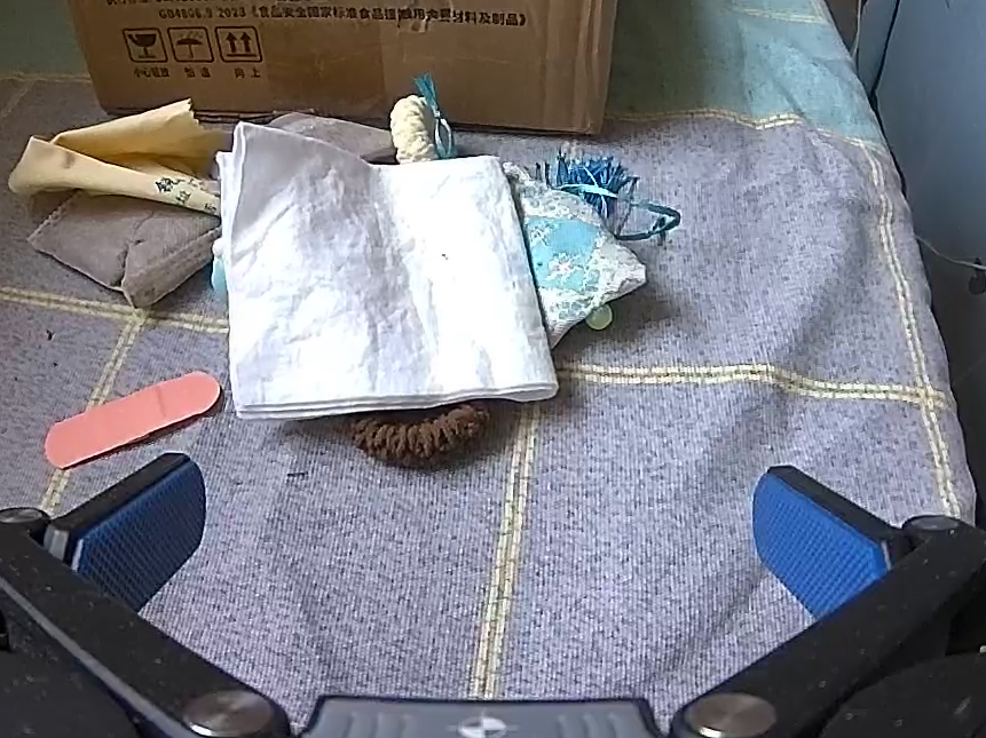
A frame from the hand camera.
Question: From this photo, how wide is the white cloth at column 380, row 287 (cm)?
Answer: I'd estimate 10.4 cm.

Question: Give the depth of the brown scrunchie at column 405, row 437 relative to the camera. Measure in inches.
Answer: About 10.2 in from the camera.

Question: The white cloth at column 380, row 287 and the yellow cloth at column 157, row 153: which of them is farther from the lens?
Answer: That would be the yellow cloth.

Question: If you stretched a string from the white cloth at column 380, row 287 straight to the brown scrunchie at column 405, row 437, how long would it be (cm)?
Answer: Just about 5.0 cm.

